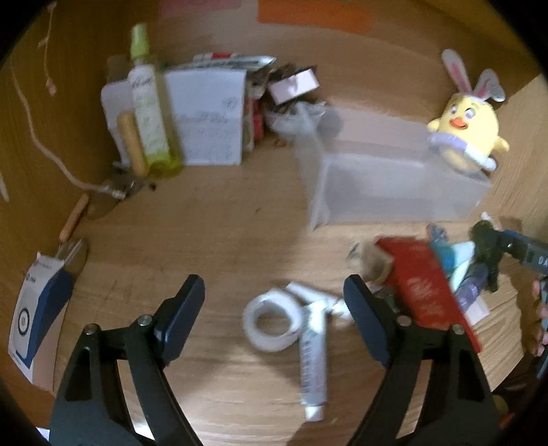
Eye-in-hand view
Looking at this photo, what's the depth of the white tube at (313, 360)? Reply in plain English.
Answer: 11.1 centimeters, roughly.
Estimate the distance between the camera and the point at (161, 104). Reply in plain English.
Answer: Estimated at 20.2 centimeters.
If you measured straight from the white tube at (313, 360) to the tape roll at (272, 321) with a ruler, what would you get? Reply in plain English.
Answer: roughly 4.5 centimeters
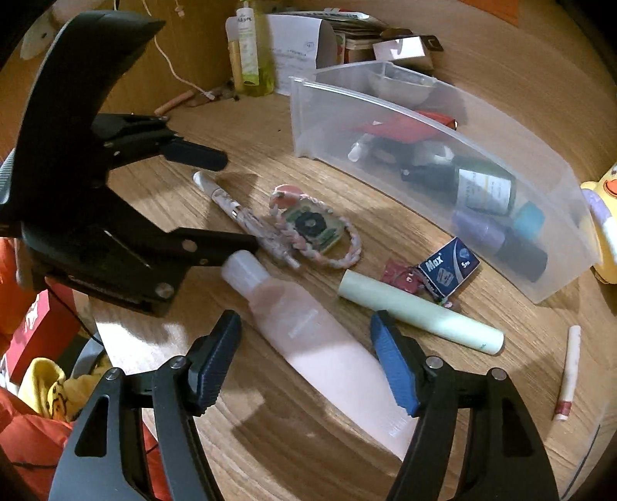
Looking at this photo, what's the depth of the pale green stick at (420, 312)? Reply in plain English.
Answer: 11.2 centimeters, roughly.
Estimate the distance between the camera and the pink tube at (320, 339). Reply in plain English.
Answer: Estimated at 10.6 centimeters.
If you measured straight from the pale green stick at (420, 312) to the pink tube at (320, 339) with a ruler, what would you get? Reply in plain English.
Answer: roughly 5.5 centimeters
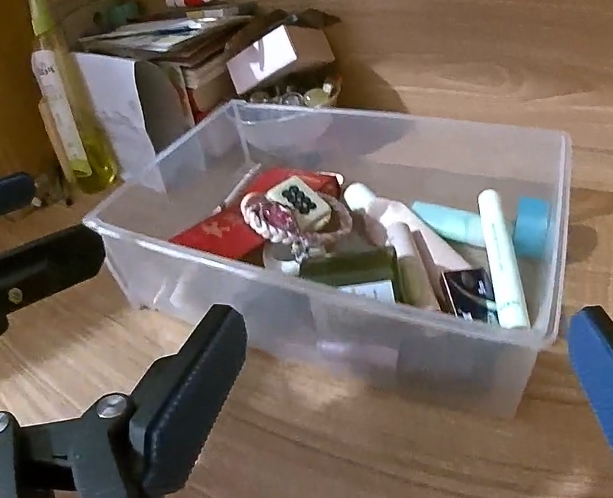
Looking at this photo, what's the depth of the dark green bottle at (355, 274)? Reply in plain English.
Answer: 22.9 centimeters, roughly.
Estimate the distance between the camera and the point at (433, 200). Reply in plain English.
Answer: Estimated at 31.8 centimeters.
If you measured straight from the mahjong tile at (302, 197) to the point at (466, 442) with a ruler, what would you get? Reply in plain English.
Answer: roughly 17.0 centimeters
